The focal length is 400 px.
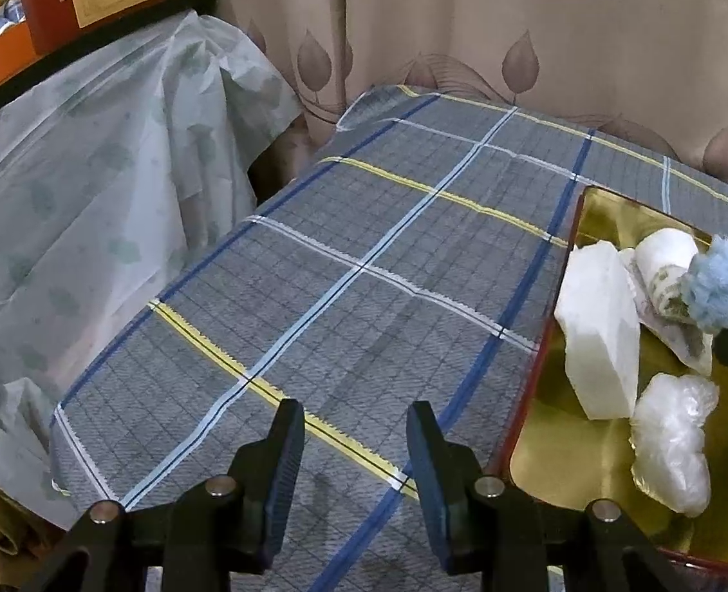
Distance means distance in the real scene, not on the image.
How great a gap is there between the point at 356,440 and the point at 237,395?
72mm

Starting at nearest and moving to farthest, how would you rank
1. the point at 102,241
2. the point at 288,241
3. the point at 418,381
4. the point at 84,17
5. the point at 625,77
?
the point at 418,381 < the point at 288,241 < the point at 625,77 < the point at 84,17 < the point at 102,241

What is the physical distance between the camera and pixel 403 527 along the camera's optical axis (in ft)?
0.519

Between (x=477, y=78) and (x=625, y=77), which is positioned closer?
(x=625, y=77)

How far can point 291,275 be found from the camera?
0.270 meters

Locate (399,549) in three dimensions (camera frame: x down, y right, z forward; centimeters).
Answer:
(11.3, 1.7, 15.1)

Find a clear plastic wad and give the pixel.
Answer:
(672,439)

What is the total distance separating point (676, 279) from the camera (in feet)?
0.621

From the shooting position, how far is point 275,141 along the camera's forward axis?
777 millimetres

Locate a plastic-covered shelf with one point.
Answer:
[5,220]

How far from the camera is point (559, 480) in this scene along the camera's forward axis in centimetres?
16.6

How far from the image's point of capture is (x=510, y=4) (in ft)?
1.182

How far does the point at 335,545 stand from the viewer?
15.2 cm

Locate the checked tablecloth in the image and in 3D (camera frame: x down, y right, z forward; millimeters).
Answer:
(362, 278), at (-12, -1, 265)

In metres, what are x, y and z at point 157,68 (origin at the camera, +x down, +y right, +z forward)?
(-0.383, -0.342, 0.514)

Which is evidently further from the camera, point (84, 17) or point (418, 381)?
point (84, 17)

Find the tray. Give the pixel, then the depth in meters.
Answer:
(567,458), 0.173 meters

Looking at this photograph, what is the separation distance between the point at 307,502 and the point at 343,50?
496 millimetres

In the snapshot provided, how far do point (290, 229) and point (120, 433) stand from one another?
0.194 m

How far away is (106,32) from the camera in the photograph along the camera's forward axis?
41.5 cm

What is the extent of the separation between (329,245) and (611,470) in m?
0.238
